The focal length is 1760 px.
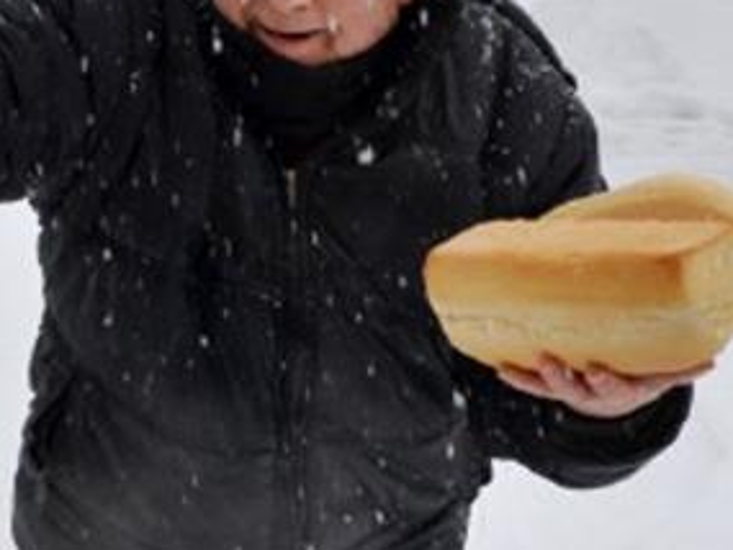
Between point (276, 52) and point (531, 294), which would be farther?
point (276, 52)

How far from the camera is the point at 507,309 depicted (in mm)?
1671

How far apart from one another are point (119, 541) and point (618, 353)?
30.7 inches

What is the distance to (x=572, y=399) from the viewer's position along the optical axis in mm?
1816

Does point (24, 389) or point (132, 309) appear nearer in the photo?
point (132, 309)

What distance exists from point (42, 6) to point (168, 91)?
0.56 ft

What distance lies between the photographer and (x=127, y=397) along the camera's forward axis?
6.83ft

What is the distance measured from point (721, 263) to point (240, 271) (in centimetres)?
62

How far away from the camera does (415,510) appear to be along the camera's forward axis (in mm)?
2194

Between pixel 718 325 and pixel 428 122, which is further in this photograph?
pixel 428 122

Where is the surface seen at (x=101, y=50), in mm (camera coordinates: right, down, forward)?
(-292, -248, 1911)

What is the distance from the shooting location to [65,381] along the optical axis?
7.05 feet

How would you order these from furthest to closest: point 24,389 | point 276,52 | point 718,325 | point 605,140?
1. point 605,140
2. point 24,389
3. point 276,52
4. point 718,325

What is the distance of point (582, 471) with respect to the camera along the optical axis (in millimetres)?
2117

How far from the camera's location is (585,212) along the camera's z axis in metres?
1.76

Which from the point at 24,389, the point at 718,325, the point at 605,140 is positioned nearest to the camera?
the point at 718,325

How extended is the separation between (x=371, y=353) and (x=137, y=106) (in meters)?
0.40

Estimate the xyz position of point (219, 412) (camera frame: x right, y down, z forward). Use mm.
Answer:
(-172, 161, 2058)

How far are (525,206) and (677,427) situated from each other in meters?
0.31

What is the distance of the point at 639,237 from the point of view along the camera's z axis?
161 centimetres

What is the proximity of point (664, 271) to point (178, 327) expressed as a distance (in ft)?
2.17

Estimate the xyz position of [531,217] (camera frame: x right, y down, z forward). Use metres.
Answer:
(0.19, -0.07, 2.09)

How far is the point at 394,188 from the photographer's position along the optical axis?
78.9 inches
